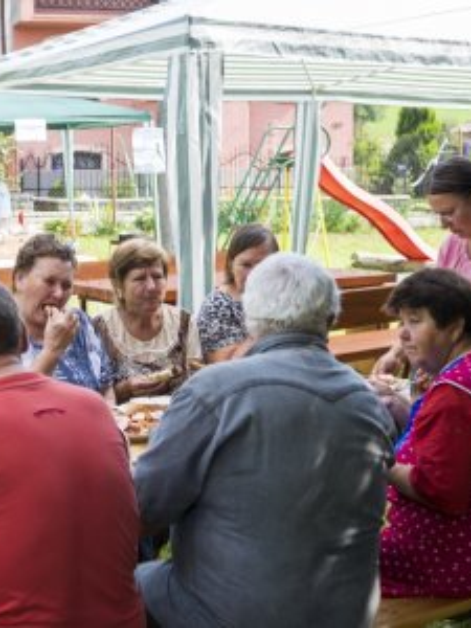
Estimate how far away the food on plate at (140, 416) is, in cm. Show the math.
Edges: (115, 408), (166, 408)
Actual span ≈ 15.7 cm
Span in pixels = 166 − 115 = 51 px
Focal length ≈ 1150 px
Depth = focal length × actual span ÷ span in pixels = 1150 × 15.7 ÷ 51 = 354.0 cm
